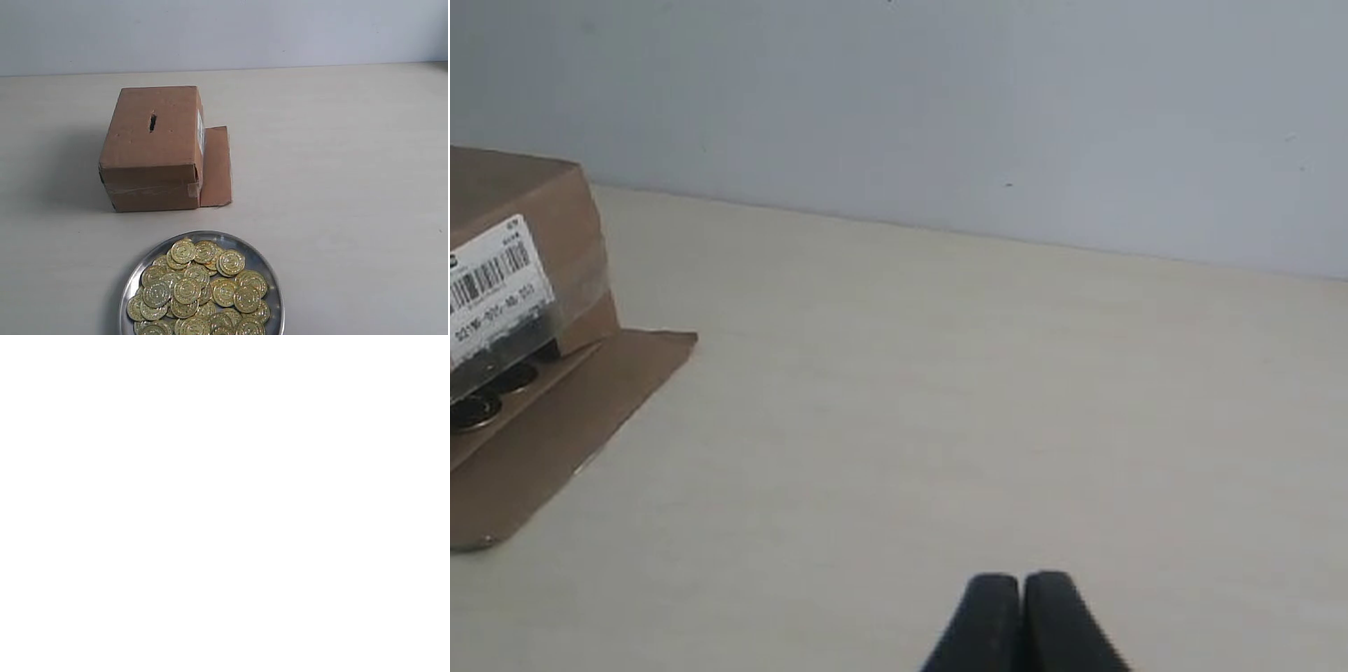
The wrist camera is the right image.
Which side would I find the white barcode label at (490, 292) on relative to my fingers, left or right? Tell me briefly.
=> Left, I think.
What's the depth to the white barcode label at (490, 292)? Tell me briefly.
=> I'd say 41.1 cm.
